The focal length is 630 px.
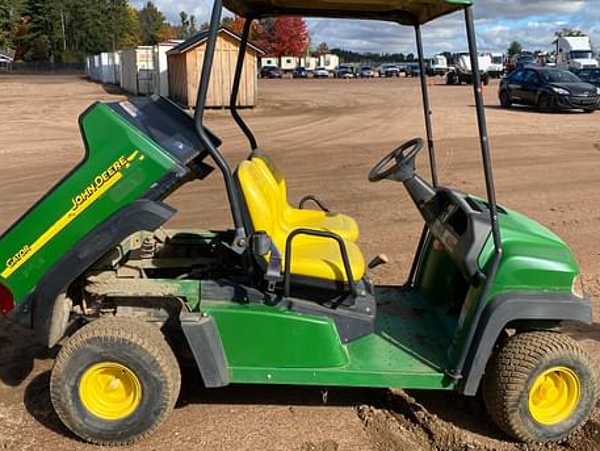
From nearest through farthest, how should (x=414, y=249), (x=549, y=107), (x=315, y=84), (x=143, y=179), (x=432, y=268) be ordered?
1. (x=143, y=179)
2. (x=432, y=268)
3. (x=414, y=249)
4. (x=549, y=107)
5. (x=315, y=84)

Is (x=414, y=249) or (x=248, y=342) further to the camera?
(x=414, y=249)

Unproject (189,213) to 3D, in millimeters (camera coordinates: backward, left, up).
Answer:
(-7469, 1300, 141)

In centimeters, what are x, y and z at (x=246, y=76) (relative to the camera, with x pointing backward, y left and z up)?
(-2249, 192, 530)

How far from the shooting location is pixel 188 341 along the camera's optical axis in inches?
122

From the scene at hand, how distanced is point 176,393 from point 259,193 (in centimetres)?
109

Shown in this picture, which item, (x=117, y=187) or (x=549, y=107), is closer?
(x=117, y=187)

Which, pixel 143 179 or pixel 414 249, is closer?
pixel 143 179

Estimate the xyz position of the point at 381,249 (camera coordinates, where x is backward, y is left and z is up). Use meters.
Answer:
(-6.21, -0.79, -0.23)

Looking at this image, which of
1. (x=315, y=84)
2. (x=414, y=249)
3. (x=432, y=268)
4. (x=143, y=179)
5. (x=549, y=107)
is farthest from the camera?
(x=315, y=84)

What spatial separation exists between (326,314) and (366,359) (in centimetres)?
31

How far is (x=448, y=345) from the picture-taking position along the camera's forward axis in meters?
3.48

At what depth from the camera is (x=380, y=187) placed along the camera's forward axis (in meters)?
8.88

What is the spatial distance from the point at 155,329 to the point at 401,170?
62.0 inches

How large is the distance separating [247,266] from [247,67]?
64.4 feet

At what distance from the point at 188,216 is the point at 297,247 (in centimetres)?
401

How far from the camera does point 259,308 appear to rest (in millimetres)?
3186

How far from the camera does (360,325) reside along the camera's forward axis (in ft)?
11.1

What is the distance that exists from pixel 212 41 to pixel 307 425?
2.03 metres

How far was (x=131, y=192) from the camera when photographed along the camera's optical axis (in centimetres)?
306

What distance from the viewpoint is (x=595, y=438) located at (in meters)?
3.30

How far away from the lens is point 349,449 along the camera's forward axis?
3.18m

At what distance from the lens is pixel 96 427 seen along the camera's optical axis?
314 centimetres
